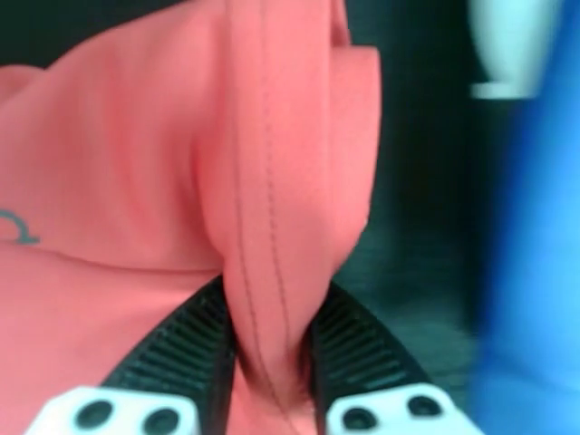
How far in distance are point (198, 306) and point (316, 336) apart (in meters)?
0.033

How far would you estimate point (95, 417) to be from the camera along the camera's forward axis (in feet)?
0.240

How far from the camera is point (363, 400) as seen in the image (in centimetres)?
7.7

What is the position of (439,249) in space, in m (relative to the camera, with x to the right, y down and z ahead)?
(0.043, 0.010, 0.129)

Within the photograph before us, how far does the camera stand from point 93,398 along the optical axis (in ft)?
0.245

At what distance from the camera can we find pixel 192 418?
0.236ft

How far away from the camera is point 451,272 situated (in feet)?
0.431

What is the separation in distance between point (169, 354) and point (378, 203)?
0.234 ft

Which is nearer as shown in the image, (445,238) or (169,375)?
(169,375)

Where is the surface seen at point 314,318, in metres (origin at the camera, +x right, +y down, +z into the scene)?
(0.003, 0.026, 0.105)

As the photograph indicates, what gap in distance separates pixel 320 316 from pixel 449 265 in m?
0.051

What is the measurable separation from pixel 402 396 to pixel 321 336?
0.083ft

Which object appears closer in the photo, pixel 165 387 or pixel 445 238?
pixel 165 387

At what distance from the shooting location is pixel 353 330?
100mm

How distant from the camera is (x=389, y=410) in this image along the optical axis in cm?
7.5

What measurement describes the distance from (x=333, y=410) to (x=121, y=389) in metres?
0.042

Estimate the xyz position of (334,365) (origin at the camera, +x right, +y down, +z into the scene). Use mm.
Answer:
(7, 32, 89)

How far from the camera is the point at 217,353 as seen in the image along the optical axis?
3.71 inches

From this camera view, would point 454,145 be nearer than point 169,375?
No

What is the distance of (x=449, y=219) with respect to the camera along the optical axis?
12.6cm

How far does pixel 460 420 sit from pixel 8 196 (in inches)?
5.56
